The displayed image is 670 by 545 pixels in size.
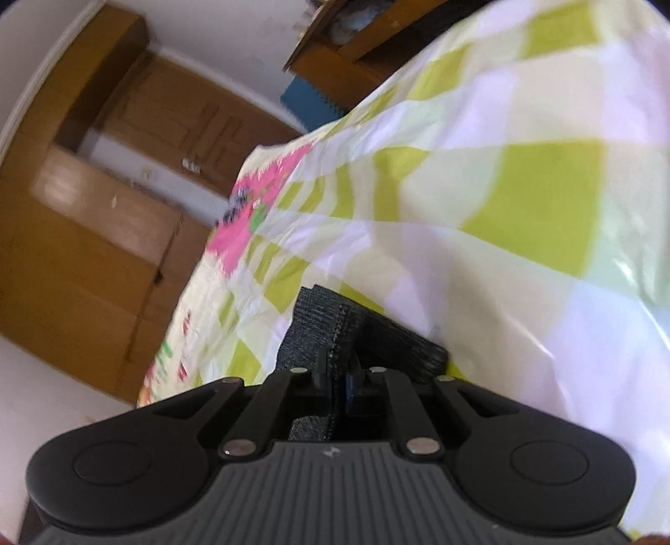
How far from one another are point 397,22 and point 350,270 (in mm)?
755

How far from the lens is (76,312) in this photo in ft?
5.968

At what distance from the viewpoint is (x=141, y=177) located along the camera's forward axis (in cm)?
227.6

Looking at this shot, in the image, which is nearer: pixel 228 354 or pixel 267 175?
pixel 228 354

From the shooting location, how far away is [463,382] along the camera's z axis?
0.083m

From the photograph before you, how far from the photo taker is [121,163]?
85.71 inches

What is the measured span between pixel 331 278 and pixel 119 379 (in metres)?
2.652

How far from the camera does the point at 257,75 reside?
6.869 ft

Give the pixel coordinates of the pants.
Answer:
[327,330]

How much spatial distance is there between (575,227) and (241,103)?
2.990 metres

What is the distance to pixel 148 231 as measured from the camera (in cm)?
194.7

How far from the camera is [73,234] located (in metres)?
1.701

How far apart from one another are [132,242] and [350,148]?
7.211 ft

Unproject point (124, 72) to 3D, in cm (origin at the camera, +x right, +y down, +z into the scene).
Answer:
(-188.6, -192.7, 190.7)

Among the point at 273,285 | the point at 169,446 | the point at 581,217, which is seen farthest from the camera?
the point at 273,285

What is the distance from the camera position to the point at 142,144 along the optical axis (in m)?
2.210

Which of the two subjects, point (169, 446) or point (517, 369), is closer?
point (169, 446)

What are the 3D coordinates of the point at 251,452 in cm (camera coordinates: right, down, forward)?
(-1.5, 3.3, 5.4)
